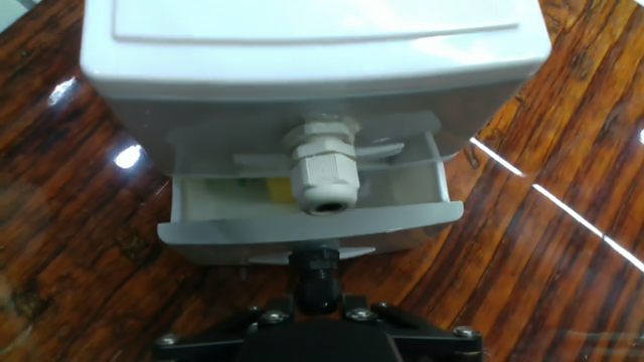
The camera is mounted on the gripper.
The photo places the point at (x=211, y=171) at a depth of 0.235 m.
Looking through the camera, the point at (x=77, y=129) is about 0.347 m away.
Measured from the camera, the point at (x=90, y=217) is 0.327 m away.
